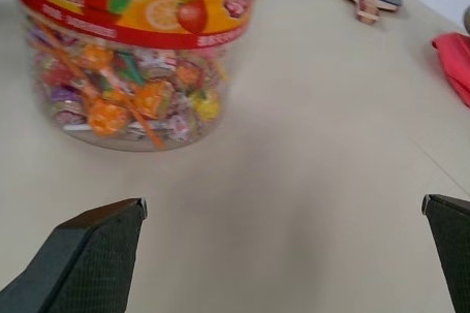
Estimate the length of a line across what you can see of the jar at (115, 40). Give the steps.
Real size ≈ 10.9 cm
Edges: (27, 40), (237, 40)
Apparent size = 237 - 27 = 210 px
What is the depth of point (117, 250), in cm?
8.3
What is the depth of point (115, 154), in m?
0.237
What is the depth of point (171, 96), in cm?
22.1
